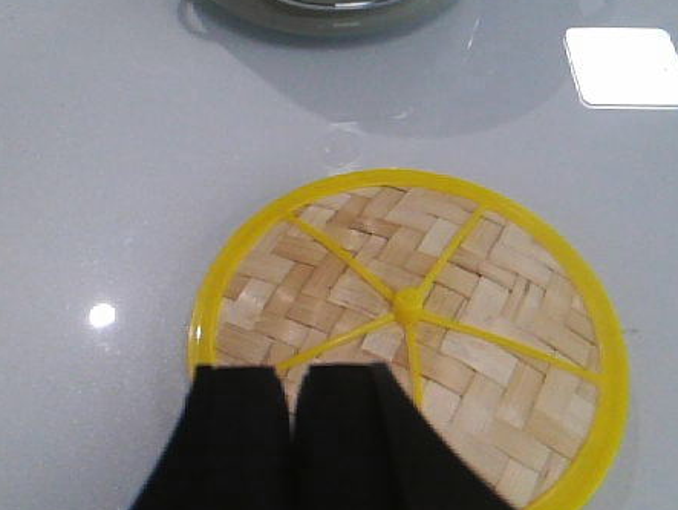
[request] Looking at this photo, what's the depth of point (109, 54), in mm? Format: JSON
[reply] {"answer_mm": 533}
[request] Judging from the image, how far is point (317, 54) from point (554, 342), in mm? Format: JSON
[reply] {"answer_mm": 272}
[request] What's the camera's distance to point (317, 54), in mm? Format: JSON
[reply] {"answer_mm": 541}
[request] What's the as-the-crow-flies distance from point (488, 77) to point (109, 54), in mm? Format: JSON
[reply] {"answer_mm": 273}
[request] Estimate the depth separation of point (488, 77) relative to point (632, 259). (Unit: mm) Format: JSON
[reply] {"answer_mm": 83}
